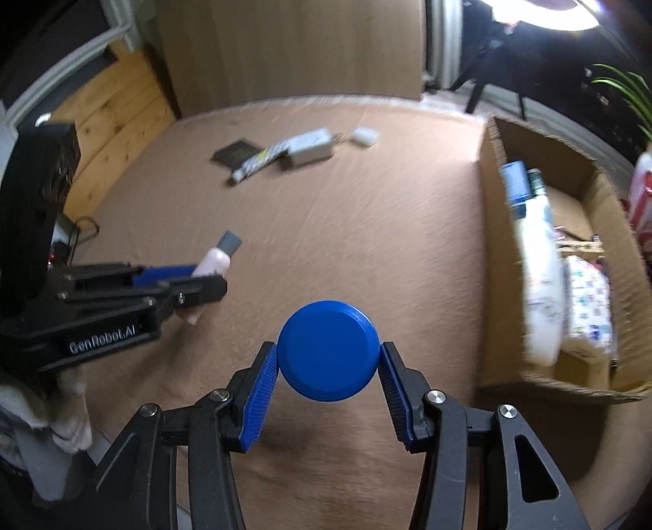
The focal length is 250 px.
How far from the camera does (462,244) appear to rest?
0.186m

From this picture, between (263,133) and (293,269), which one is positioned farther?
(263,133)

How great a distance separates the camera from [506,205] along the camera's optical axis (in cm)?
13.2

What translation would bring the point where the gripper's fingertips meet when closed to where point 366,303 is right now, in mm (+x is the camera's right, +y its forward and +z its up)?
(27, 47, 22)

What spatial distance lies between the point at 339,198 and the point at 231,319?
143 mm

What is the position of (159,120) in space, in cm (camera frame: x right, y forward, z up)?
(-41.8, 42.5, 40.5)

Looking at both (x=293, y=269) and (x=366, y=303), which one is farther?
(x=293, y=269)

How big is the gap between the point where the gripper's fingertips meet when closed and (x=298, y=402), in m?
0.052

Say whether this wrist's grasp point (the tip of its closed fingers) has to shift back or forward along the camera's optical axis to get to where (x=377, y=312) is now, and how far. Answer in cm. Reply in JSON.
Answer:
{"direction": "forward", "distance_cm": 4.3}

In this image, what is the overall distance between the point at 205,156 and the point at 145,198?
0.384 feet

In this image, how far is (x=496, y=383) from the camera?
111 millimetres

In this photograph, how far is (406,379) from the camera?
0.084m

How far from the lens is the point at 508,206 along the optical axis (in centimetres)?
12.8

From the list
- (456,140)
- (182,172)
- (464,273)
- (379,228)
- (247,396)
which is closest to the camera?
(247,396)

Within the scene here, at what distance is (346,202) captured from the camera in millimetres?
223

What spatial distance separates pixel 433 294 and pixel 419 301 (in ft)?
0.040

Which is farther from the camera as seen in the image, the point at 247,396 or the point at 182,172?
the point at 182,172

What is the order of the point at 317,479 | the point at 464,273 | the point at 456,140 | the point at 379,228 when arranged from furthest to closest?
the point at 456,140, the point at 379,228, the point at 464,273, the point at 317,479

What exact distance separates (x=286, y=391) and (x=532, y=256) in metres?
0.197

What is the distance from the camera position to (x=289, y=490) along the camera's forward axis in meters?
0.123

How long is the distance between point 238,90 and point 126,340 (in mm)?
527

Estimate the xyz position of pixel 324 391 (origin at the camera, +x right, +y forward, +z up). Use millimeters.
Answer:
(-1, 105, -48)

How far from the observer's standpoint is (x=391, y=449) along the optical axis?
0.423 ft

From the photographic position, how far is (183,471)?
132 millimetres

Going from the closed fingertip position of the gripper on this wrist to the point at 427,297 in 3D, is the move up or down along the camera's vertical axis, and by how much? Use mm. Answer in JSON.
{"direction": "up", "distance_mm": 26}

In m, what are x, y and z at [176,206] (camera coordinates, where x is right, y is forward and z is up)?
(-0.192, 0.270, 0.098)

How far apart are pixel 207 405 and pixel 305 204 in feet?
0.650
